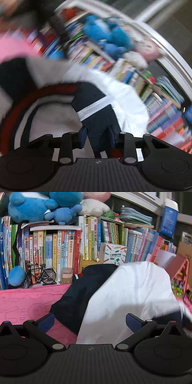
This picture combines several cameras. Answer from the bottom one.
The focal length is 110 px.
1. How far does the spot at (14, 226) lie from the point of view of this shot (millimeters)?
264 mm
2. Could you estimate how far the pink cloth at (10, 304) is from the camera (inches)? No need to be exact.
11 in
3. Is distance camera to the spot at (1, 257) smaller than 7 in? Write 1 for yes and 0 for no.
0
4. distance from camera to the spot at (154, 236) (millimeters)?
537 mm
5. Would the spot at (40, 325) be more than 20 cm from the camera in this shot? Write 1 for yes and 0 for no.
0
